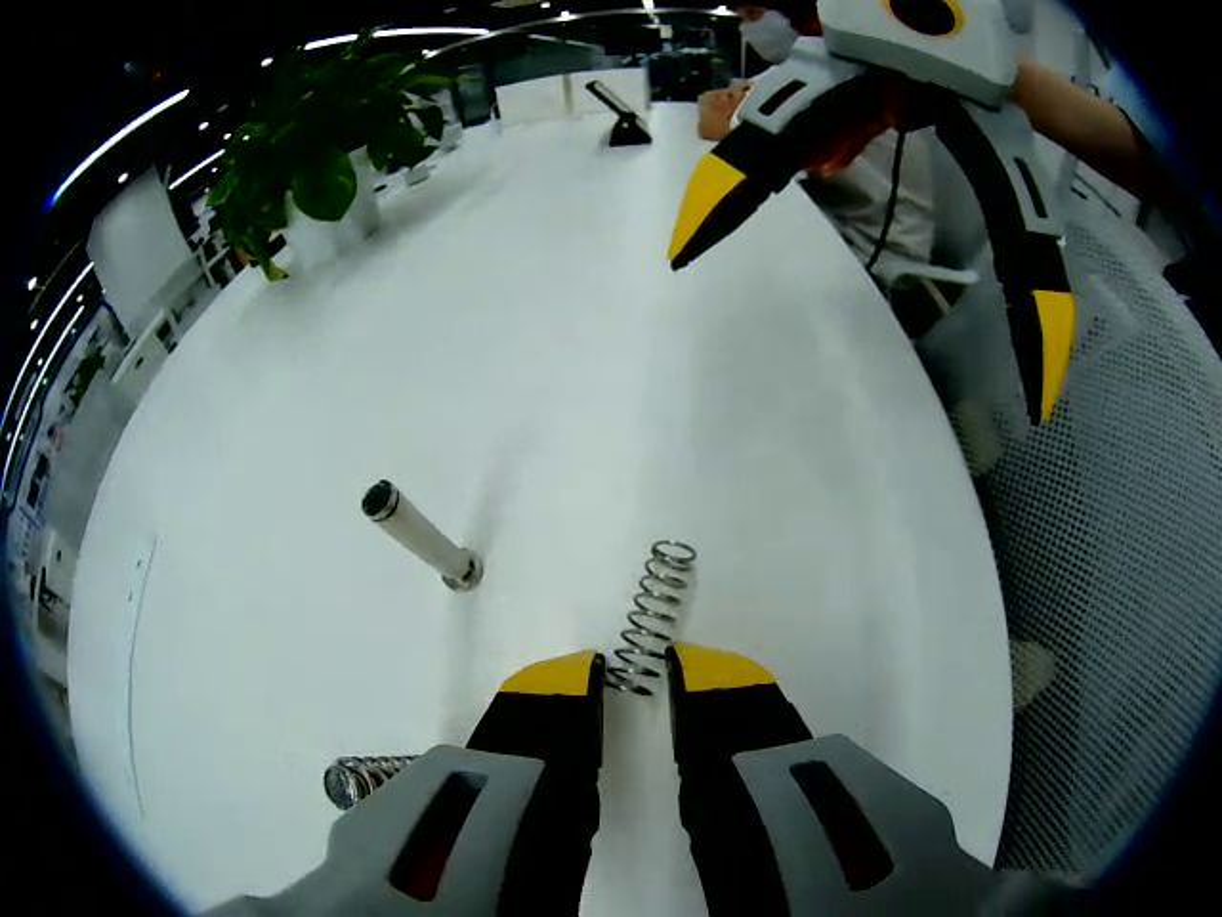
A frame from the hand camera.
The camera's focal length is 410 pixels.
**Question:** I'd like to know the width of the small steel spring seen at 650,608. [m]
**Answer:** 0.018 m

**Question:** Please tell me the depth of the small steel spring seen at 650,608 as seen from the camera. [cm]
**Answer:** 13.3 cm

